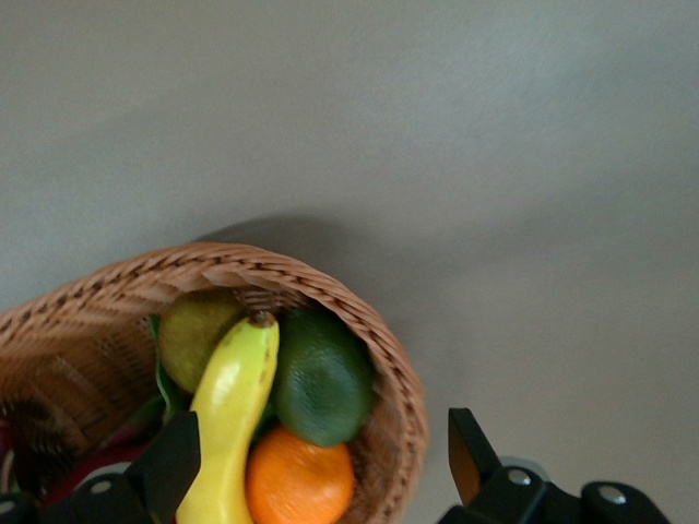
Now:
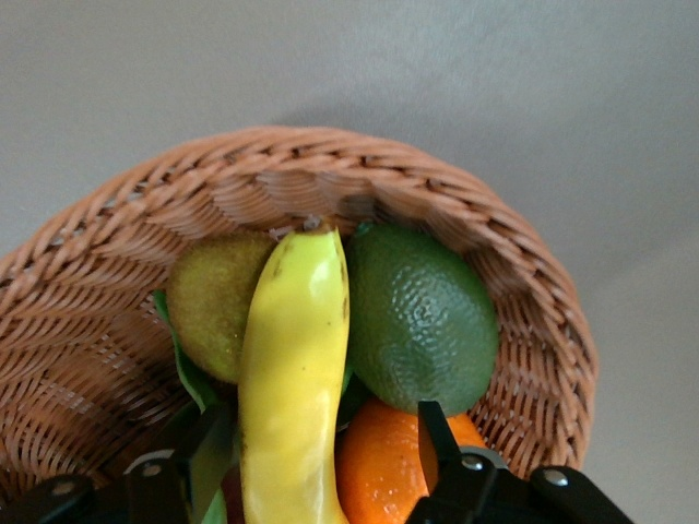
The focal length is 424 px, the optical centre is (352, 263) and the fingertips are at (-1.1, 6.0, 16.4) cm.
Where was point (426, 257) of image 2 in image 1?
[327, 343]
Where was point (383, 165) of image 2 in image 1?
[311, 285]
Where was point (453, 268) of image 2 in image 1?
[345, 352]
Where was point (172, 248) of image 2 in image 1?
[170, 293]
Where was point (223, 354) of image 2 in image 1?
[187, 373]
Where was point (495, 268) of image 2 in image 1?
[375, 358]
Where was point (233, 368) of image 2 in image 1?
[191, 383]
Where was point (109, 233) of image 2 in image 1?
[134, 285]
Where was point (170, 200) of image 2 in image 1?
[177, 275]
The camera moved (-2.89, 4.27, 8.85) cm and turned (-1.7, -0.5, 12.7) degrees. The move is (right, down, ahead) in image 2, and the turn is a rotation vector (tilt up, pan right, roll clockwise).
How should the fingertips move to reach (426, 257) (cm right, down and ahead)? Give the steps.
In image 1: (327, 343)
Lens distortion: small
Without the rotation = (327, 343) rotated by (1.7, 0.5, -12.7) degrees = (348, 333)
Disparity in x = 348 - 426 = -78 px
Pixels from centre = 348 - 352 = -4 px
Depth = (focal length * move right - pixels from centre * move ahead) / disparity = (424 * (-2.89) - (-4) * 8.85) / (-78) = (-1225.36 - (-35.4)) / (-78) = -1189.96 / (-78) = 15.3 cm
Right of the camera = (x - centre x) * depth / focal length = (426 - 352) * 15.3 / 424 = 2.7 cm
Down from the camera = (y - centre y) * depth / focal length = (257 - 263) * 15.3 / 424 = -0.2 cm
From the fingertips = (right, down, depth) - fingertips = (2.7, -0.2, 15.3) - (-1.1, 6.0, 16.4) = (3.8, -6.2, -1.1) cm
Would closing now pinch that exact spot? no
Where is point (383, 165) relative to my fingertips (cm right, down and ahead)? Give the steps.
In image 1: (311, 285)
Lens distortion: small
Without the rotation = (311, 285) rotated by (1.7, 0.5, -12.7) degrees = (319, 281)
Disparity in y = 281 - 165 = 116 px
Pixels from centre = 281 - 263 = 18 px
Depth = (focal length * move down - pixels from centre * move ahead) / disparity = (424 * 4.27 - 18 * 8.85) / 116 = (1810.48 - 159.3) / 116 = 1651.18 / 116 = 14.2 cm
Right of the camera = (x - centre x) * depth / focal length = (383 - 352) * 14.2 / 424 = 1.0 cm
Down from the camera = (y - centre y) * depth / focal length = (165 - 263) * 14.2 / 424 = -3.3 cm
From the fingertips = (right, down, depth) - fingertips = (1.0, -3.3, 14.2) - (-1.1, 6.0, 16.4) = (2.1, -9.3, -2.2) cm
Would closing now pinch that exact spot? no
